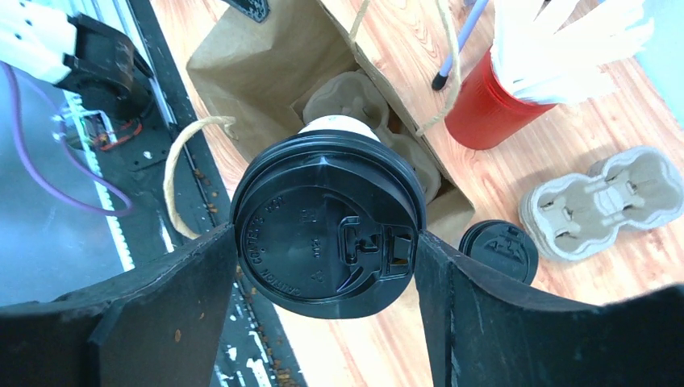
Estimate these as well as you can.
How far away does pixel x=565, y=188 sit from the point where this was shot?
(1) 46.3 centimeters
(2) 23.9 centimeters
(1) 46.3 centimeters
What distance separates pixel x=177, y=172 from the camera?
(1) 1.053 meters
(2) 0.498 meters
(2) 0.498 meters
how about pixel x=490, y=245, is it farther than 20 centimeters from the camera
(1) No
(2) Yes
(2) Yes
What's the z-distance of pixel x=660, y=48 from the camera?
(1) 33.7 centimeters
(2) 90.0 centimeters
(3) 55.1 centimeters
(3) 55.1 centimeters
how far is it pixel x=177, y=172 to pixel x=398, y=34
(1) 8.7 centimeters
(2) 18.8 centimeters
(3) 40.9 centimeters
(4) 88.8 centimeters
(3) 40.9 centimeters
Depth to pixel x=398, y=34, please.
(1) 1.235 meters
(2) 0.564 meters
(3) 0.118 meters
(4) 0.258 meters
(2) 0.564 meters
